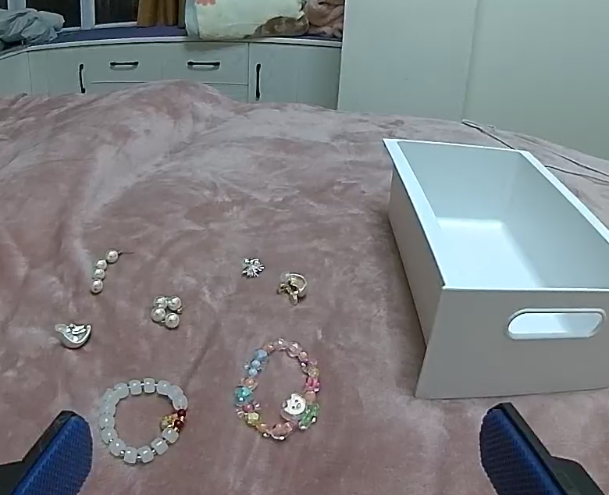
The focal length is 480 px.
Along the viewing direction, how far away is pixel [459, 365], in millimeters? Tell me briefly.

319 mm or so.

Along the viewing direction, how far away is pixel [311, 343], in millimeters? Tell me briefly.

369 mm or so.

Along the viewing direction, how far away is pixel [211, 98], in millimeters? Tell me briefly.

869 mm or so.

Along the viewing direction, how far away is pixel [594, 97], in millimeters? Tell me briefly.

1298 mm or so.

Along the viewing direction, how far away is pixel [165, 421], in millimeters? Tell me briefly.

292 mm or so.

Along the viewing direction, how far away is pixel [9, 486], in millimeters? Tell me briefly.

69 mm or so.

